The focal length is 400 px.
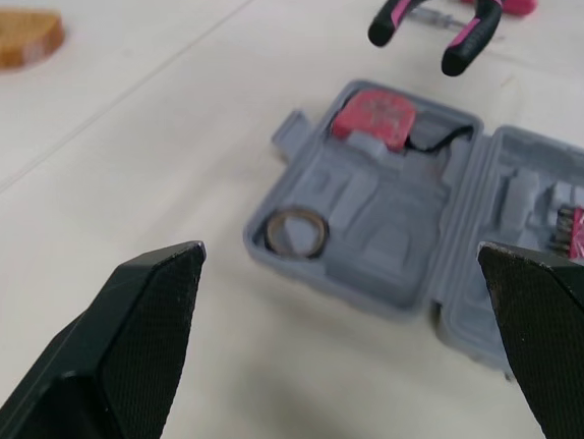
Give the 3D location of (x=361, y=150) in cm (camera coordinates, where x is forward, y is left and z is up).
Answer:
(30.9, -5.5, 5.4)

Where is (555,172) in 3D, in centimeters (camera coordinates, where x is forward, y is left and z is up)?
(30.3, -20.8, 3.7)

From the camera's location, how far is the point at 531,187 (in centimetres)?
28.3

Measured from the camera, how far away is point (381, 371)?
0.216m

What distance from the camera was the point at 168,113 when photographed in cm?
35.7

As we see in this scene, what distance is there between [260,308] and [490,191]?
0.182 m

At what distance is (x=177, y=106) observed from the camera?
36.3 cm

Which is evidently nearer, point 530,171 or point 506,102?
point 530,171

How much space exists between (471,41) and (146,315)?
0.924ft

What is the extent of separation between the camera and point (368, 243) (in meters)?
0.262

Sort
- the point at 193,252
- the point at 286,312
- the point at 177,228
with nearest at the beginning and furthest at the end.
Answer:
the point at 193,252, the point at 286,312, the point at 177,228

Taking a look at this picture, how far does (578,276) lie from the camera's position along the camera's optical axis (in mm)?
69

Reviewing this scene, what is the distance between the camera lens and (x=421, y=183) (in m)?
0.296

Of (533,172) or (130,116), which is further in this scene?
(130,116)

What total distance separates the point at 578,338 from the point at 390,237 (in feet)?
0.665

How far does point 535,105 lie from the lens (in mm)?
368

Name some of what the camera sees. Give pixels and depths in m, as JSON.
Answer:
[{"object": "red tape measure", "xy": [378, 112], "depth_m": 0.325}]

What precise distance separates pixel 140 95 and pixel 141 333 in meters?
0.353
